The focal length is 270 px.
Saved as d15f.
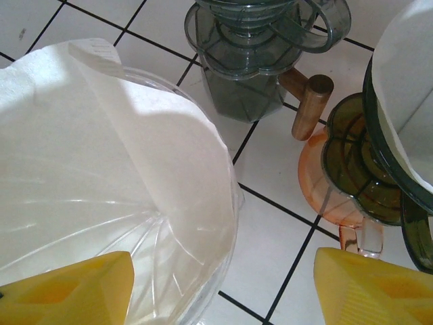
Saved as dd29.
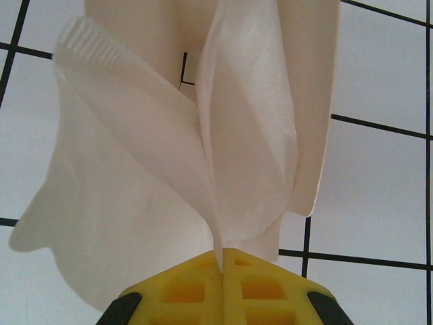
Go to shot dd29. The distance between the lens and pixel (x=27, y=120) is fifteen centimetres.
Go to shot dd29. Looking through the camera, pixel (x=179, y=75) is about eighteen centimetres away.
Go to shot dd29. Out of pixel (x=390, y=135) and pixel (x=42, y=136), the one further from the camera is pixel (x=390, y=135).
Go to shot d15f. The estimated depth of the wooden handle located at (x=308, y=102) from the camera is twenty centimetres.
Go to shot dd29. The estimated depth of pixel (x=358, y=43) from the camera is twenty-one centimetres.
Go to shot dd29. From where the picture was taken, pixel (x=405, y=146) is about twenty-one centimetres away.
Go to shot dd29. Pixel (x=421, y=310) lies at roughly nineteen centimetres from the camera.
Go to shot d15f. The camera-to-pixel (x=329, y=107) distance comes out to twenty-eight centimetres.
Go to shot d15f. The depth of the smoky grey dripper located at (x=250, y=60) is nineteen centimetres.
